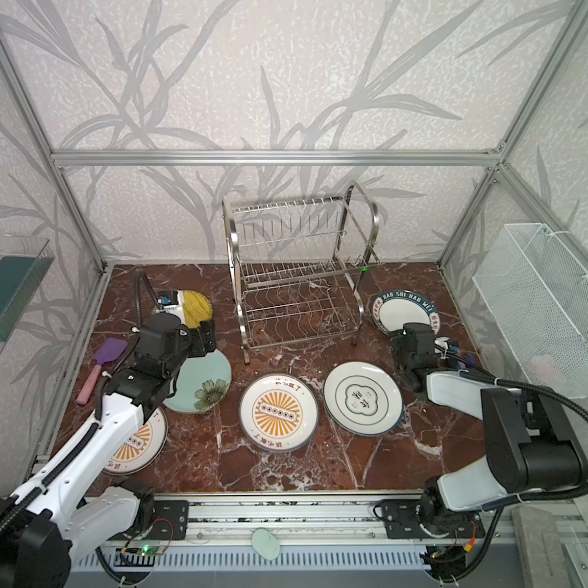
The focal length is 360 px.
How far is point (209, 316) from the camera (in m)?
1.072
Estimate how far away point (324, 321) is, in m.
1.088
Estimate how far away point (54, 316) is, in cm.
102.1
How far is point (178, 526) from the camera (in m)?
0.739
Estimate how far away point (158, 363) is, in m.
0.600
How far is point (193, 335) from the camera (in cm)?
71.7
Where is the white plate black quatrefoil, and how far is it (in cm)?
(363, 399), 92.8 cm
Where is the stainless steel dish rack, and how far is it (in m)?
(296, 276), 0.762 m
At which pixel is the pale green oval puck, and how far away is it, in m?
(262, 539), 0.714 m
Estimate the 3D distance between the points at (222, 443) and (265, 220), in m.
0.659
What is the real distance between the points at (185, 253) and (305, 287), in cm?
43.1
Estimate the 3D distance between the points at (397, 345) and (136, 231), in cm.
86.1
